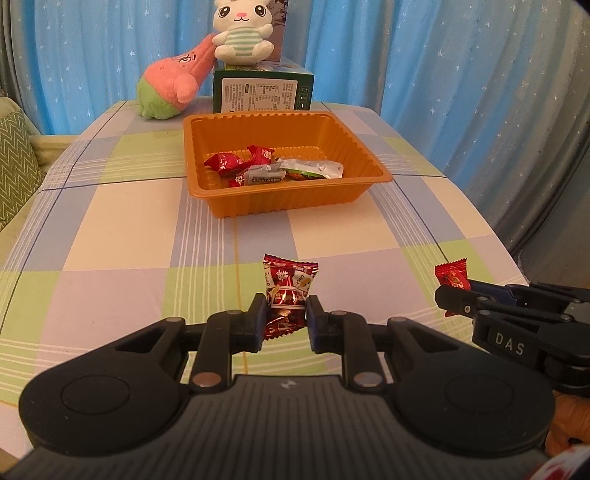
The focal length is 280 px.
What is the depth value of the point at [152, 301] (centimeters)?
The point at [152, 301] sits about 25.1 centimeters away.

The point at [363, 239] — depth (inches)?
It's roughly 14.0 inches from the lens.

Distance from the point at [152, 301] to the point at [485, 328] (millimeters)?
The distance is about 283 millimeters.

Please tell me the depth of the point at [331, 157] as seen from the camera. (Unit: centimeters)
The point at [331, 157] sits about 47.3 centimeters away.

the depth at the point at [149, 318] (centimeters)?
Roughly 23.7 centimeters.

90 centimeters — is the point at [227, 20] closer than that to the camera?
Yep.

